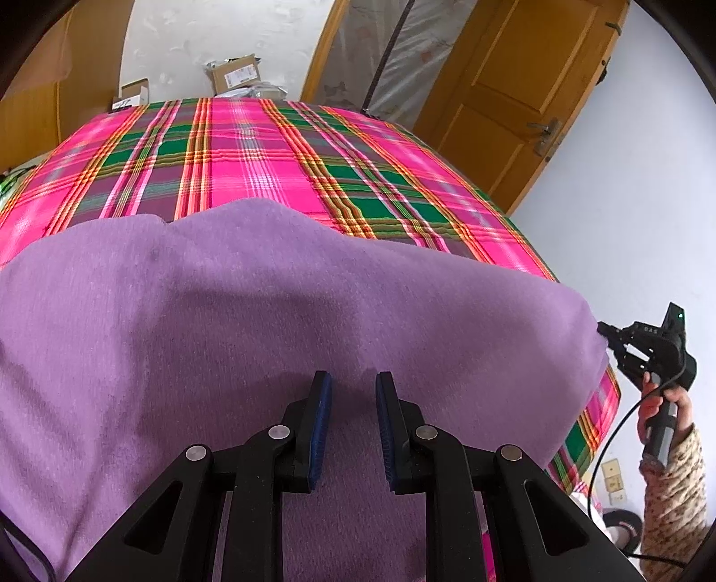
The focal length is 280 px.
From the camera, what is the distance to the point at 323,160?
29.6 centimetres

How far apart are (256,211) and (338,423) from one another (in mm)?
115

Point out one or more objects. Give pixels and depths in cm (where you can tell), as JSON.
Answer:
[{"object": "patterned sleeve", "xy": [671, 484]}, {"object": "purple knit cloth", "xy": [278, 314], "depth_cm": 12.7}]

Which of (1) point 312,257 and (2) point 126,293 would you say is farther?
(1) point 312,257

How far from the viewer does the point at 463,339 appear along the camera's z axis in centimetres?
15.8

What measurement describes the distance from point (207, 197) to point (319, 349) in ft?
0.554

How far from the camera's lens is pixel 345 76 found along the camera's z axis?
3.945 ft

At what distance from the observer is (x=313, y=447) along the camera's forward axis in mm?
72

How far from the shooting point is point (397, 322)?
0.148 meters

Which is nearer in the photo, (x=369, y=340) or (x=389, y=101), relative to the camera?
(x=369, y=340)

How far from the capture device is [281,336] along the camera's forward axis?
0.407 ft

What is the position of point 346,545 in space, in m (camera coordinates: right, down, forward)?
(-0.004, 0.099, 0.084)

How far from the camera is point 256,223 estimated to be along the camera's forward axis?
0.134m

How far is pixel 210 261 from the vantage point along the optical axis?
120 millimetres

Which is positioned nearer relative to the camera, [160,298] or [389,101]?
[160,298]

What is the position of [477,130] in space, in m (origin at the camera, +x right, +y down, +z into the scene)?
(0.610, -0.894, 1.089)

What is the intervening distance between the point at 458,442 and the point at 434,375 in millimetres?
73

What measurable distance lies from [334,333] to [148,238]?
0.358 feet
